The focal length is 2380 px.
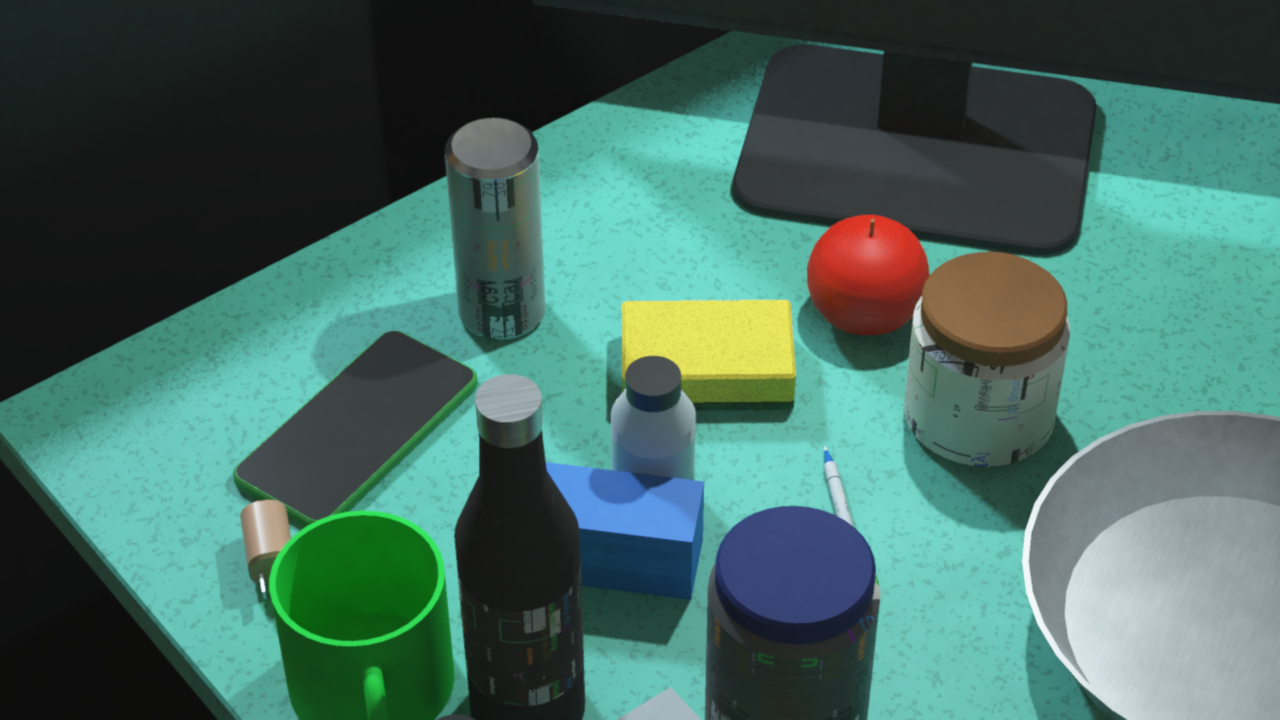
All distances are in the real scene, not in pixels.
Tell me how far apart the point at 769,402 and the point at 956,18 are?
27.5 cm

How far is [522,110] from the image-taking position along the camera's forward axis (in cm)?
174.9

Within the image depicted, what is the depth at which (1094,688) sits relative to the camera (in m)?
1.188

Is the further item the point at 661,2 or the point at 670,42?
the point at 670,42

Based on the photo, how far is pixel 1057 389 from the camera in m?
1.333

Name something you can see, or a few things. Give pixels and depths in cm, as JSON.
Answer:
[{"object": "charger", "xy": [263, 537], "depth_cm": 128.4}, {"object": "bottle", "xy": [653, 422], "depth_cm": 126.8}]

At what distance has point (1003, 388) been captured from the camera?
4.269ft

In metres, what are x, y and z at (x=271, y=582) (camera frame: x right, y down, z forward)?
(-0.184, 0.111, 1.188)

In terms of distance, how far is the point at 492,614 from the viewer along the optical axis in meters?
1.140

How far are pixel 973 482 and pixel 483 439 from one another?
37.2 centimetres

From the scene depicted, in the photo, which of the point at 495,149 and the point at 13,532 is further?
the point at 13,532

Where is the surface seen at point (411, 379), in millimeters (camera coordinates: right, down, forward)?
(-134, 11, 1393)

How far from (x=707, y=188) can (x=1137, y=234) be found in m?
0.272

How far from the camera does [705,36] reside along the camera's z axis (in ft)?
6.032

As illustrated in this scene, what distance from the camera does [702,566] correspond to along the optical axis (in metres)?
1.303

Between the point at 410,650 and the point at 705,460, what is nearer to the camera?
the point at 410,650

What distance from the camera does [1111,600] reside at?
4.200 feet

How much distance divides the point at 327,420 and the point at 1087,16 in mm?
516
